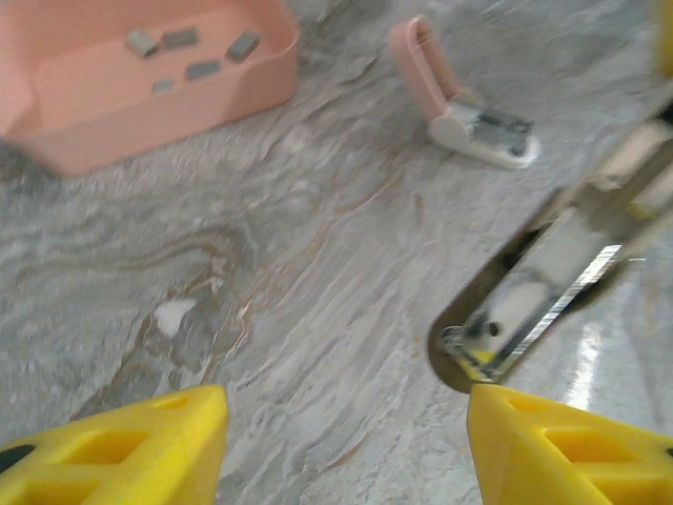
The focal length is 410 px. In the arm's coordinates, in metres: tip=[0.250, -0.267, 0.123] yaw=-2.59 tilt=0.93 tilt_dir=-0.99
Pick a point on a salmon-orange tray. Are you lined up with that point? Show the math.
Salmon-orange tray: pixel (158, 116)
Where the gripper would land if lowered vertically: (355, 440)
Gap right in the image ≈ -0.113 m
Gap up in the image ≈ 0.171 m
Image right, in the arm's axes = (cos(yaw), sin(yaw)) = (cos(-2.59), sin(-2.59)) = (-0.852, -0.524)
Image up, in the arm's axes = (-sin(yaw), cos(yaw)) = (0.524, -0.852)
Move = gap right * image right + gap up * image up = -0.113 * (-0.852, -0.524) + 0.171 * (0.524, -0.852) = (0.186, -0.086) m
Target = tip + move = (0.250, -0.267) + (0.186, -0.086) = (0.436, -0.353) m
Distance to move = sqrt(0.186^2 + (-0.086)^2) = 0.205 m
Lined up (within 0.02 m)? 0.205 >= 0.02, so no
